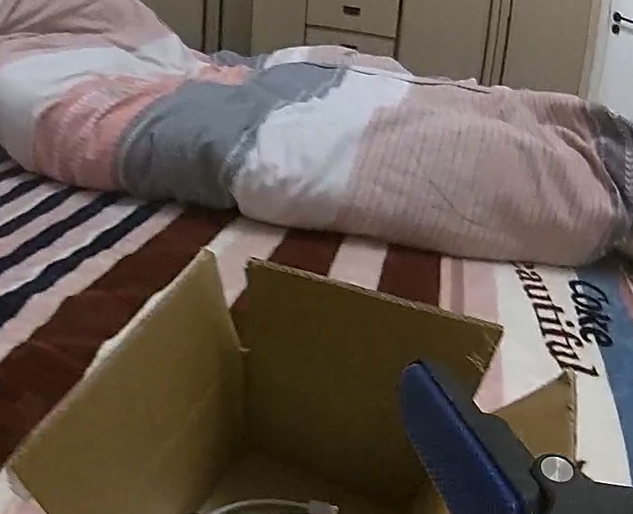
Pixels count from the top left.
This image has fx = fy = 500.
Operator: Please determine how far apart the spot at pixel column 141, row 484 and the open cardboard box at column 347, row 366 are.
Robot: 12.2 centimeters
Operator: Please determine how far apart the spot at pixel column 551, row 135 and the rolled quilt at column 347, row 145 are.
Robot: 32.2 centimeters
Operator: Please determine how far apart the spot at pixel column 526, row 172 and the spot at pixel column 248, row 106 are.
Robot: 40.7 centimeters
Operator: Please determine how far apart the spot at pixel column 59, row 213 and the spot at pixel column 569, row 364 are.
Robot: 68.4 centimeters
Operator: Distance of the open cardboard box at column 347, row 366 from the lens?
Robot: The open cardboard box at column 347, row 366 sits about 26.8 centimeters away.
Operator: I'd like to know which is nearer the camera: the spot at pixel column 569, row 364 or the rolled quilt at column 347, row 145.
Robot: The spot at pixel column 569, row 364 is closer to the camera.
